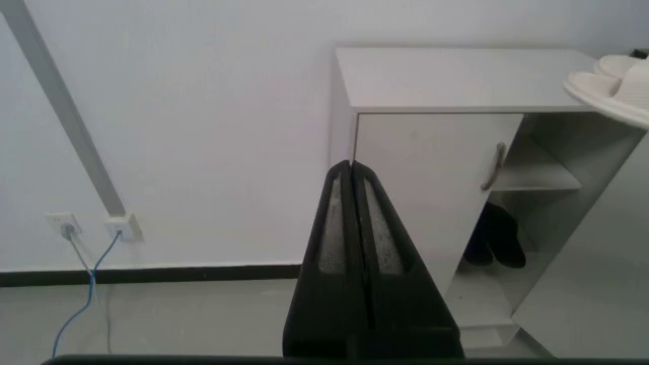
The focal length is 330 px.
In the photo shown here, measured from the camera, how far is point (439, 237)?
1.931ft

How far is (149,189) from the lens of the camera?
0.808 m

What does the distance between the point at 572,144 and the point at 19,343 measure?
4.676 ft

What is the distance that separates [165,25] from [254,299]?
749mm

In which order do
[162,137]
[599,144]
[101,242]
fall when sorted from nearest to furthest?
[599,144] < [162,137] < [101,242]

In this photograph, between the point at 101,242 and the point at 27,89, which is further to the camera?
the point at 101,242

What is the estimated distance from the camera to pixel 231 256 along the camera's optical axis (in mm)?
983

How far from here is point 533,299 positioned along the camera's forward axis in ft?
2.456

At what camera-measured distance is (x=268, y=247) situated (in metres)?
0.970

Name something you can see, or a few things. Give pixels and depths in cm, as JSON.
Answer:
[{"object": "door", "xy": [426, 193], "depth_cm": 51.4}]

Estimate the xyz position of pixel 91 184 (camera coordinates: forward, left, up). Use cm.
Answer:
(79.1, 55.0, 0.9)

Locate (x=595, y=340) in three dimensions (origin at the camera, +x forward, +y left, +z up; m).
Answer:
(0.672, -0.551, -0.307)

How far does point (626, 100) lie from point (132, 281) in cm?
117.4

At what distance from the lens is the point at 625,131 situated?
534 mm

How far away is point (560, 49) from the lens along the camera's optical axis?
65.1 cm

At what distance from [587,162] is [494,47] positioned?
0.912 ft

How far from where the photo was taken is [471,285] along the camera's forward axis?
90.4cm

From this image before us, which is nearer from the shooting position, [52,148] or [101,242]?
[52,148]
